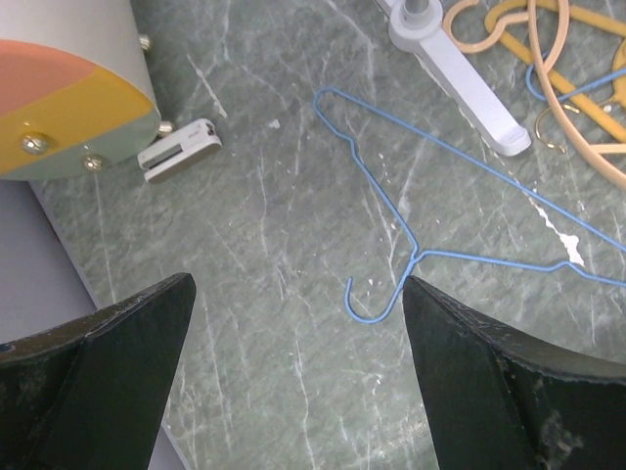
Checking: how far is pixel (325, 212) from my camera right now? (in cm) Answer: Its depth is about 45.2 cm.
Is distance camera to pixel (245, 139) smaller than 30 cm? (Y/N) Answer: N
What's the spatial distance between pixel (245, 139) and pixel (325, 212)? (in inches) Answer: Around 5.4 in, point to point.
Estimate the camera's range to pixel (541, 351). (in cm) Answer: I'd say 7.9 cm.
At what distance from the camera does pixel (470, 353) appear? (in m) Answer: Its depth is about 0.092 m.
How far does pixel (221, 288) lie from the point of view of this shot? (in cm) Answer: Approximately 47.1 cm.
